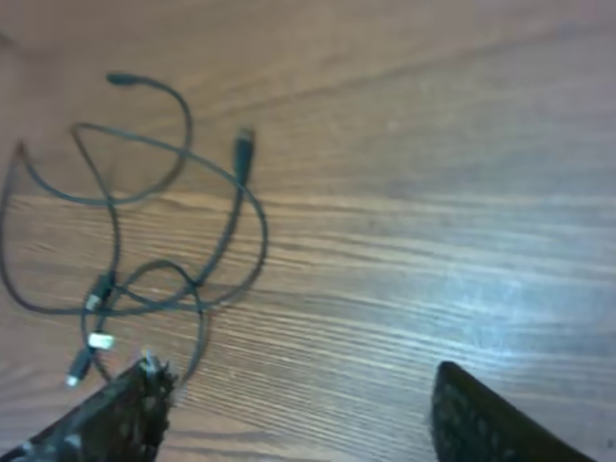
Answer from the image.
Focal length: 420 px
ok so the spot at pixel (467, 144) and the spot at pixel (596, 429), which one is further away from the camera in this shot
spot at pixel (467, 144)

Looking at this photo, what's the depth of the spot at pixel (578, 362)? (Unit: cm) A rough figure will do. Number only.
21

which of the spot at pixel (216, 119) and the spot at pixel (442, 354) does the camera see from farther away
spot at pixel (216, 119)

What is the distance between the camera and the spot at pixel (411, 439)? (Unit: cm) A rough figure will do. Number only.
23

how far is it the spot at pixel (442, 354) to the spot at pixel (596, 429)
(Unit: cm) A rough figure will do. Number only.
8

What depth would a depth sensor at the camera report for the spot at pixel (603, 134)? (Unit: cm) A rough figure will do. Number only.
24

